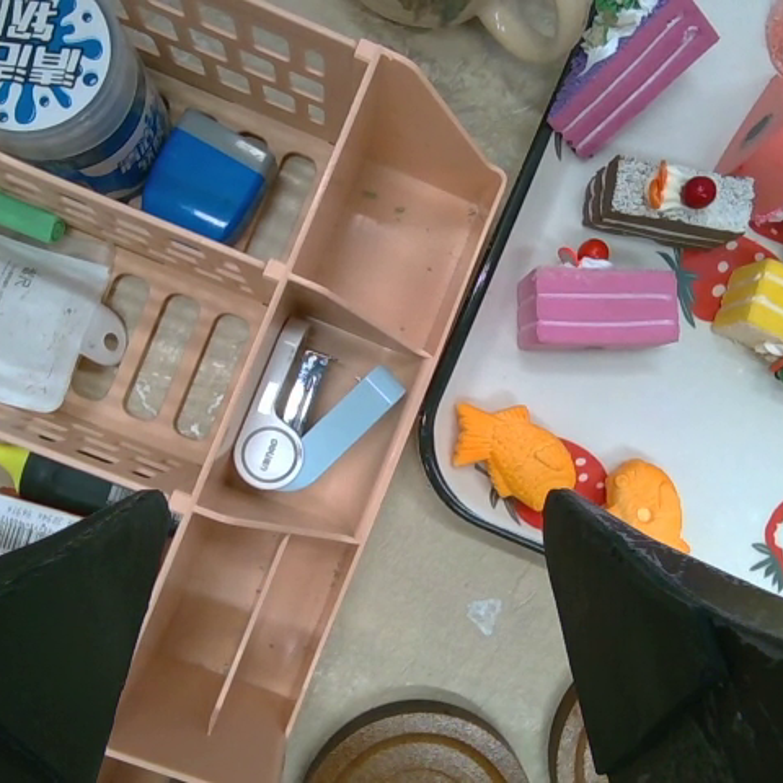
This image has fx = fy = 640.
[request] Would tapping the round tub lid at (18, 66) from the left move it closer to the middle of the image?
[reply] Yes
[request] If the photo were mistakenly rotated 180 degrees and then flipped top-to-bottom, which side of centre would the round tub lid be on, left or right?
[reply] Right
